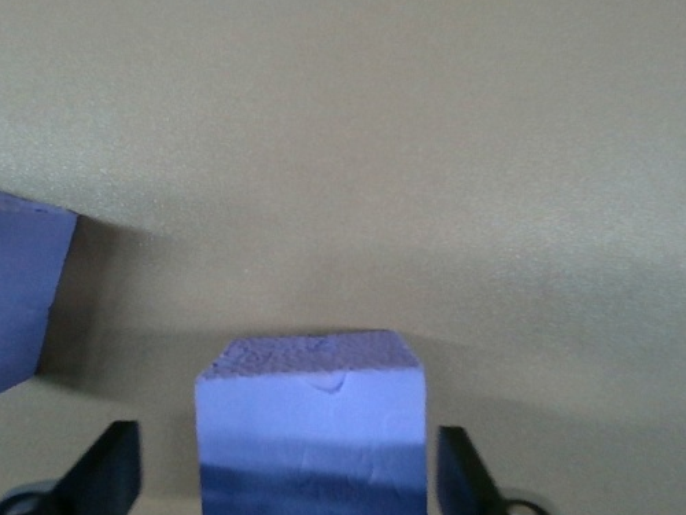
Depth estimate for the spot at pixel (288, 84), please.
7.2 inches

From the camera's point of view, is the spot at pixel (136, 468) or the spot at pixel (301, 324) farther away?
the spot at pixel (301, 324)

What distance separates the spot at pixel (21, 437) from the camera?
7.3 inches

